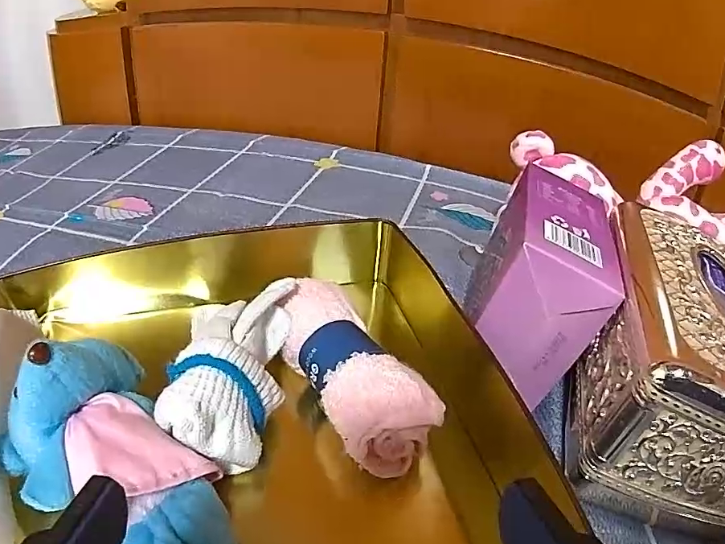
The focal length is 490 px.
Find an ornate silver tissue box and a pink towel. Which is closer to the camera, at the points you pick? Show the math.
Ornate silver tissue box: at (693, 409), depth: about 15.5 cm
Pink towel: at (380, 405), depth: about 22.3 cm
Depths: 15.5 < 22.3
Answer: ornate silver tissue box
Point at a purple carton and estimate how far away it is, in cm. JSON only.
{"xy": [546, 285], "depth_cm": 21.4}
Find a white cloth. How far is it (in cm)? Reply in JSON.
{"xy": [202, 409], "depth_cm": 20.5}
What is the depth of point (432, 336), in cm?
27.7
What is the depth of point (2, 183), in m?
0.518
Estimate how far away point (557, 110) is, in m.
0.451
